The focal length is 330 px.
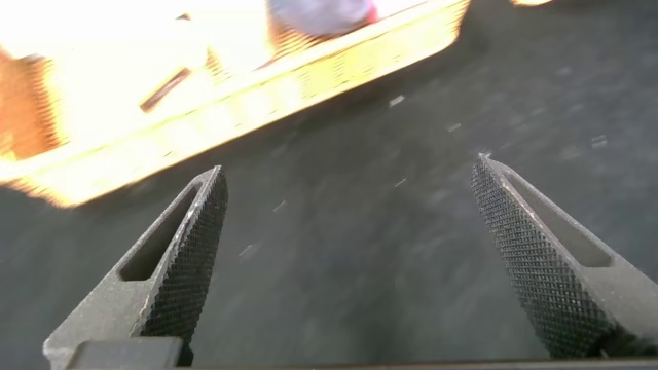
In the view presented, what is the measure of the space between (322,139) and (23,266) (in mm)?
271

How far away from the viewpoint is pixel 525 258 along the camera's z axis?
0.090 meters

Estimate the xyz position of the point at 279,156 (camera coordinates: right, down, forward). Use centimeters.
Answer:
(-3.8, -2.4, 29.5)

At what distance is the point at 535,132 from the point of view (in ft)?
0.953

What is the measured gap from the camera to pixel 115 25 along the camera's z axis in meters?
0.279

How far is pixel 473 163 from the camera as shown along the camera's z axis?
28.4 cm

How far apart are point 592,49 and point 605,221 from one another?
16.9cm

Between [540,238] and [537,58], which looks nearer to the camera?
[540,238]

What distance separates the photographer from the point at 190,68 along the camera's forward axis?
26.8 centimetres

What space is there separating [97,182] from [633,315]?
324mm

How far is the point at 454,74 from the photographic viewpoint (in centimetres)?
31.3

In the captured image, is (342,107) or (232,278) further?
(342,107)

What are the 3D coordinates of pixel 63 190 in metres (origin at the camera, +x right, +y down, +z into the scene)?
(-0.207, 0.005, 0.263)

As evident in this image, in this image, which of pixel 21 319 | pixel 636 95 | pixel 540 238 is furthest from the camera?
pixel 636 95

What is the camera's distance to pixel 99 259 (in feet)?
0.889

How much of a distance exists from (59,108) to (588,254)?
395 millimetres

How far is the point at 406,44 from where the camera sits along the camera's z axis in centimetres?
29.0

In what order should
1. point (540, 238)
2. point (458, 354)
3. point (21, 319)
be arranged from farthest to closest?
point (21, 319) → point (458, 354) → point (540, 238)

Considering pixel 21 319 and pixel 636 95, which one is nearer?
pixel 21 319

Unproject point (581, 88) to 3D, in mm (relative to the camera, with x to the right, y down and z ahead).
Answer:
(238, -87, 302)

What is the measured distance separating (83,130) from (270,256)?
8.24 inches

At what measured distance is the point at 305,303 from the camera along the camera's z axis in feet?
0.831

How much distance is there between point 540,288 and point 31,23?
39.0 cm
